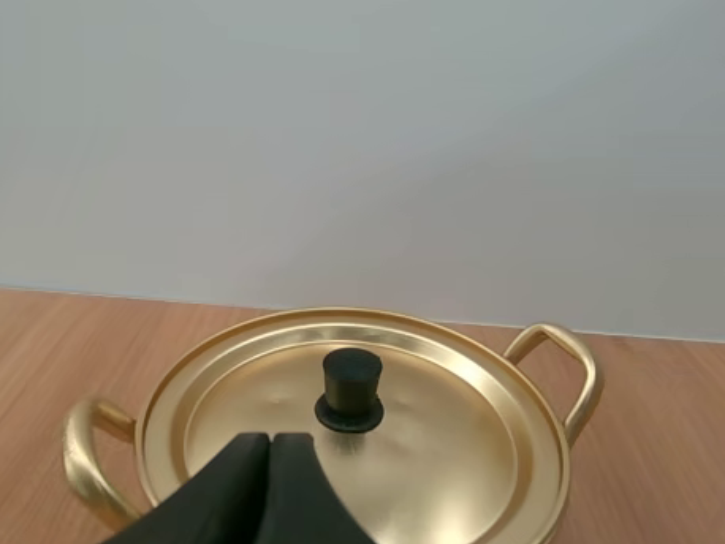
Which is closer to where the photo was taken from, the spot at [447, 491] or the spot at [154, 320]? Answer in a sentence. Comparing the spot at [447, 491] with the spot at [154, 320], the nearer to the camera is the spot at [447, 491].
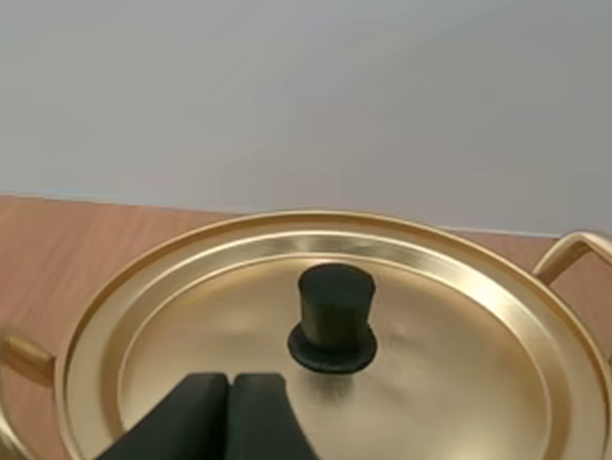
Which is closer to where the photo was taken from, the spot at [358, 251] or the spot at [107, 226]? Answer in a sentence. Comparing the spot at [358, 251] with the spot at [107, 226], the nearer to the camera is the spot at [358, 251].
